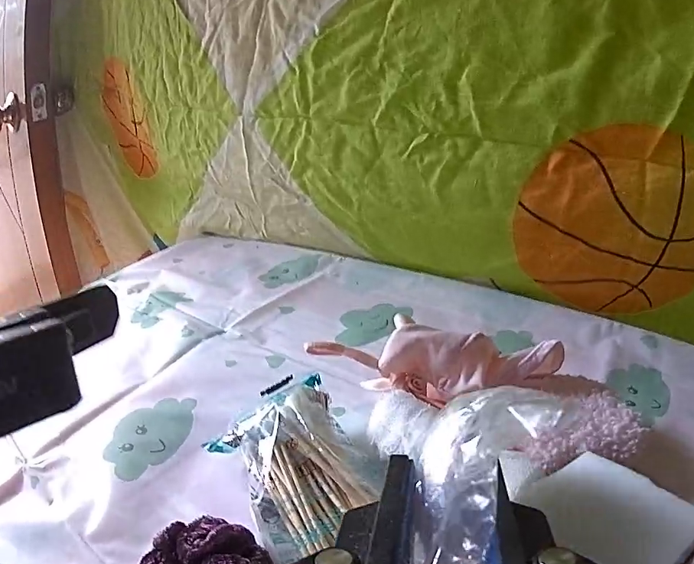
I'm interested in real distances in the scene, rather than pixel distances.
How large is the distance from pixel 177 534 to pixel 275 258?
1.093 feet

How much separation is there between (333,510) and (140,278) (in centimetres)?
35.7

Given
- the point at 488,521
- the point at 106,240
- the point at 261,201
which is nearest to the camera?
the point at 488,521

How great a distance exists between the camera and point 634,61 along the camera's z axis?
216mm

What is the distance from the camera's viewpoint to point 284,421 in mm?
198

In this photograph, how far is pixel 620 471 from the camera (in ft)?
0.41

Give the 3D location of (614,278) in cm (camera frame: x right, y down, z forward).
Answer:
(18.7, -0.7, 29.4)

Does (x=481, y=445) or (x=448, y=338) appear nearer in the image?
(x=481, y=445)

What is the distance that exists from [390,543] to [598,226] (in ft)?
0.87

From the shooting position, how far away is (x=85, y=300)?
13.9 centimetres

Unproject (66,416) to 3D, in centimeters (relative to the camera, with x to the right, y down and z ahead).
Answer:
(-18.3, 7.6, 25.4)

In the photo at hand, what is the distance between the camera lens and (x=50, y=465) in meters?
0.21

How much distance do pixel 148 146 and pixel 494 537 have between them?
1.899 ft

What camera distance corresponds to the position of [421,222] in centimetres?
35.6

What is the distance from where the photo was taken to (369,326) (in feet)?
1.10

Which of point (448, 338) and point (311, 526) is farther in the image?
point (448, 338)

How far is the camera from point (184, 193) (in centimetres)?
53.0

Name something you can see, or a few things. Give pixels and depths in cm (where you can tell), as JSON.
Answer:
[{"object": "pink cloth", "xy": [464, 361], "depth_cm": 20.5}, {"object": "crumpled clear plastic bag", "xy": [472, 464]}, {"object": "fuzzy pink sock", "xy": [594, 426], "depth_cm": 17.5}, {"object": "purple knitted scrunchie", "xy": [204, 556], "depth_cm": 13.8}, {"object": "white sponge block", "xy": [617, 522], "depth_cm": 10.6}]
